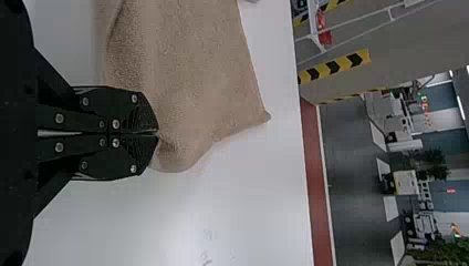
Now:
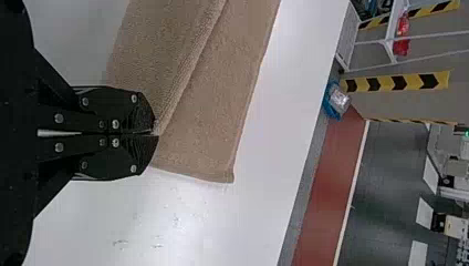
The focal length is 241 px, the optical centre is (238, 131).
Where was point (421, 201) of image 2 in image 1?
[379, 161]
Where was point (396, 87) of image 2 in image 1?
[332, 71]
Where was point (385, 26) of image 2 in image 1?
[306, 22]
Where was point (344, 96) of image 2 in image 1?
hidden
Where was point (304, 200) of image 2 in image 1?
hidden
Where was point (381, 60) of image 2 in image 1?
[312, 52]
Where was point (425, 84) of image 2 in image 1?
[353, 63]
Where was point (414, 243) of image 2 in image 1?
[385, 199]
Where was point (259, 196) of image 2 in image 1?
[285, 191]
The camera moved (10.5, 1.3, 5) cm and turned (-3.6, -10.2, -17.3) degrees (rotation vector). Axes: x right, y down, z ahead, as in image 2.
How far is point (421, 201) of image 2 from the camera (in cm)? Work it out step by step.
In image 1: (379, 161)
Lens distortion: small
Corrected for the turn = (379, 161) rotated by (3.6, 10.2, 17.3) degrees = (425, 201)
Disparity in x = 425 − 421 = 4 px, too small to triangulate
Depth ≈ 534.6 cm
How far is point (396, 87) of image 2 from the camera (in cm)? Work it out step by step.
In image 1: (332, 71)
Lens distortion: small
Corrected for the turn = (332, 71) rotated by (3.6, 10.2, 17.3) degrees = (405, 89)
Disparity in x = 405 − 396 = 9 px, too small to triangulate
Depth ≈ 192.8 cm
